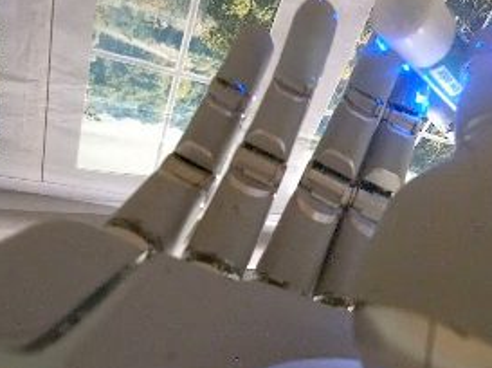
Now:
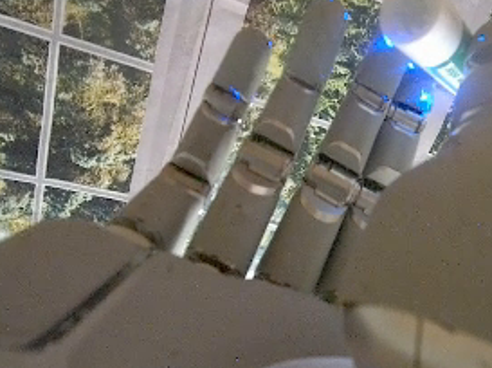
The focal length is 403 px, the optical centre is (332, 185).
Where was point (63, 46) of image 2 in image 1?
out of view
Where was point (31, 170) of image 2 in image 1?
out of view
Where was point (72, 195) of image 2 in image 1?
out of view
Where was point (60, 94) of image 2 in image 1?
out of view
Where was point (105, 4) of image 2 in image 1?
out of view
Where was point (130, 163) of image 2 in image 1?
out of view
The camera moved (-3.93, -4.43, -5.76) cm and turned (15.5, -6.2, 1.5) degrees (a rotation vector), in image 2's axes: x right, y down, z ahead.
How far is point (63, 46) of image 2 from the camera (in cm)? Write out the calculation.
In image 1: out of view, so can't triangulate
Depth ≈ 51.3 cm
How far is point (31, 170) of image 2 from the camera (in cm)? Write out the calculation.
In image 1: out of view, so can't triangulate
Depth ≈ 57.0 cm
